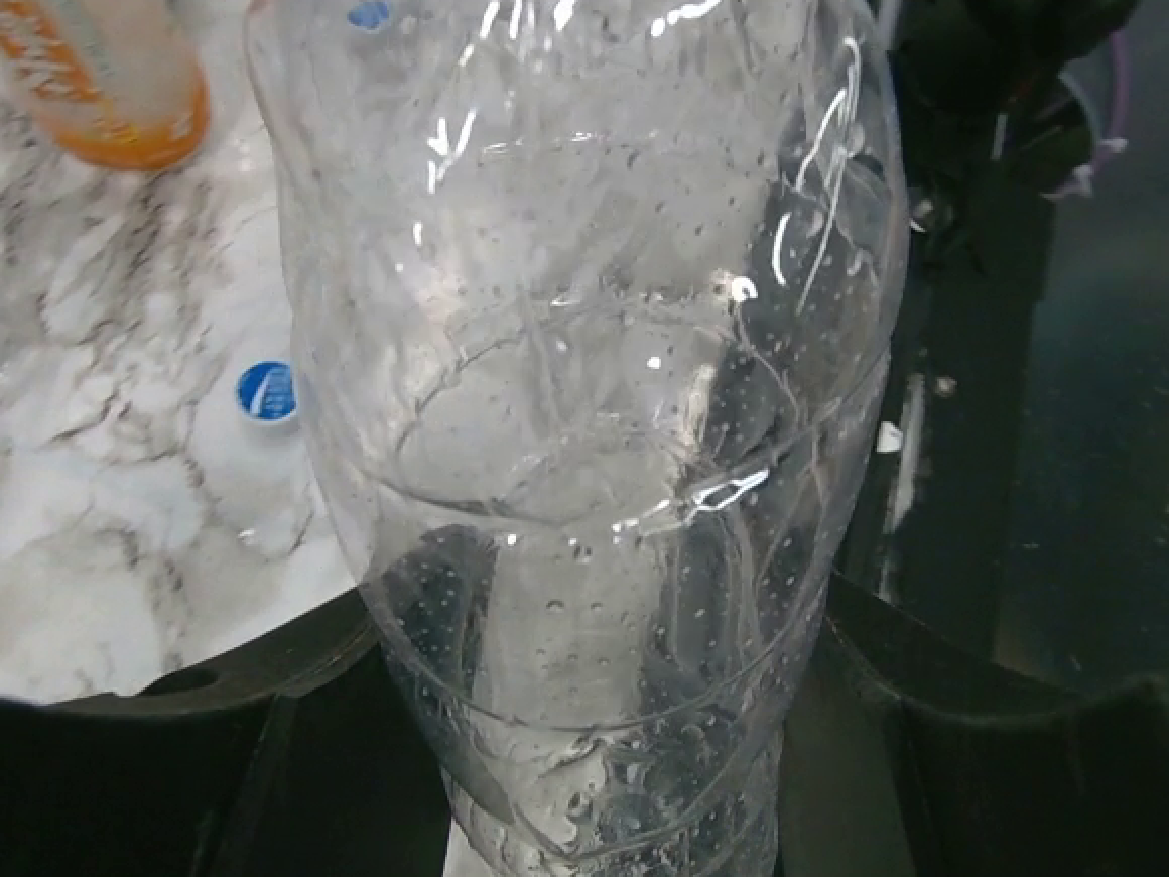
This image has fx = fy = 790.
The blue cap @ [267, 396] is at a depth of 12.7 in.
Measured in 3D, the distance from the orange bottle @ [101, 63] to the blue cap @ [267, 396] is 5.1 in.
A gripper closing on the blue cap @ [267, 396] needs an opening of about 0.9 in.
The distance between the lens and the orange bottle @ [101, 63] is 10.7 in.
